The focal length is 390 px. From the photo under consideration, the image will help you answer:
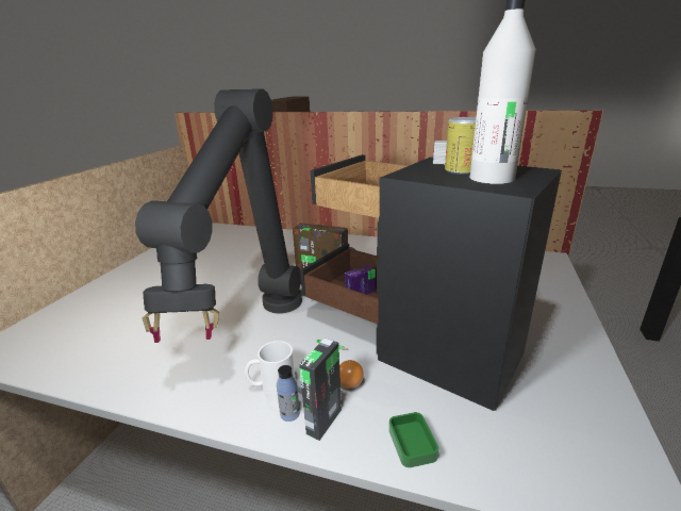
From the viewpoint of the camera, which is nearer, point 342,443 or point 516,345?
point 342,443

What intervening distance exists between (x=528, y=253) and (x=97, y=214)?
1512mm

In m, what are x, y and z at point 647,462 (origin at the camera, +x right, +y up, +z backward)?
(0.593, -0.399, -0.758)

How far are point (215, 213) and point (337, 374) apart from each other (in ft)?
4.764

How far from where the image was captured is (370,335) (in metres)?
1.148

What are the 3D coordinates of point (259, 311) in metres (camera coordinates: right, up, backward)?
(-0.267, -0.183, -1.287)

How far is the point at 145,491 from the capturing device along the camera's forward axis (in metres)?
1.436

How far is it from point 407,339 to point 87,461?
1.445 m

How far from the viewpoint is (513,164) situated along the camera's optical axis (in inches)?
29.89

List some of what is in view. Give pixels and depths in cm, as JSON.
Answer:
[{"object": "box", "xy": [320, 388], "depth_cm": 78.3}, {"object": "mug", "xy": [270, 368], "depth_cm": 88.9}, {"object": "tray", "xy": [413, 440], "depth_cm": 81.7}, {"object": "bottle", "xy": [287, 394], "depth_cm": 84.1}]

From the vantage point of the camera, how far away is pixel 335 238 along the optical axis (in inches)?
51.69

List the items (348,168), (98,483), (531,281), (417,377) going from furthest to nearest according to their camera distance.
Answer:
(98,483) → (348,168) → (417,377) → (531,281)

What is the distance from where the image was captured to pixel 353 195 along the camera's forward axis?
0.917 metres

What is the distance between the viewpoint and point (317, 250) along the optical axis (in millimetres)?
1358

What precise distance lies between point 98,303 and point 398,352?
41.59 inches

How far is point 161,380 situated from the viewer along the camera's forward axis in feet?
3.302

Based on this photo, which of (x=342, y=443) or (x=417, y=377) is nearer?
(x=342, y=443)

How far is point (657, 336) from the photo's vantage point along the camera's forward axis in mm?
2102
